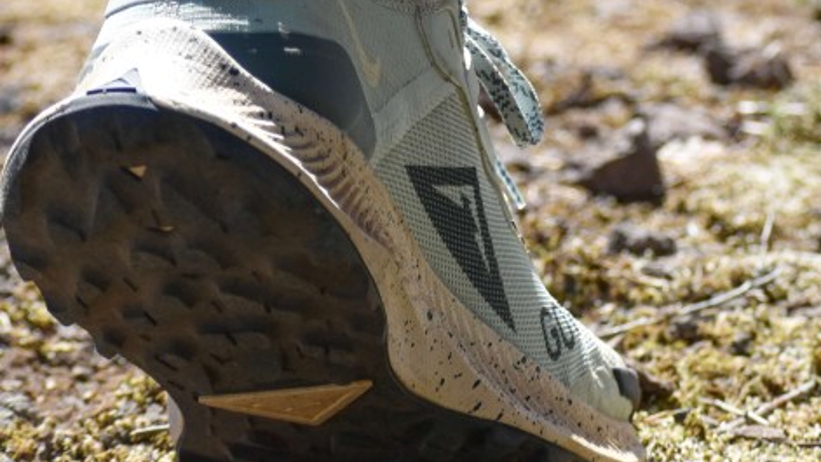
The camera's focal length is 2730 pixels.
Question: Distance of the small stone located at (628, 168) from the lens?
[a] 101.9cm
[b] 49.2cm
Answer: [a] 101.9cm

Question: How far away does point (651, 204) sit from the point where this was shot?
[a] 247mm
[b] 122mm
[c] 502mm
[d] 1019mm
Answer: [d] 1019mm

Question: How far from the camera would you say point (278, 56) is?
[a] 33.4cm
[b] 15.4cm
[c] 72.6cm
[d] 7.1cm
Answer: [c] 72.6cm

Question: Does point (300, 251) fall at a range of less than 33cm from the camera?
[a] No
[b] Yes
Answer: [a] No

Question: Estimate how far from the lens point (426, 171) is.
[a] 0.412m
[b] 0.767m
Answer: [b] 0.767m

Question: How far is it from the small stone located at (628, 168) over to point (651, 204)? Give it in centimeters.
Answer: 1.6cm

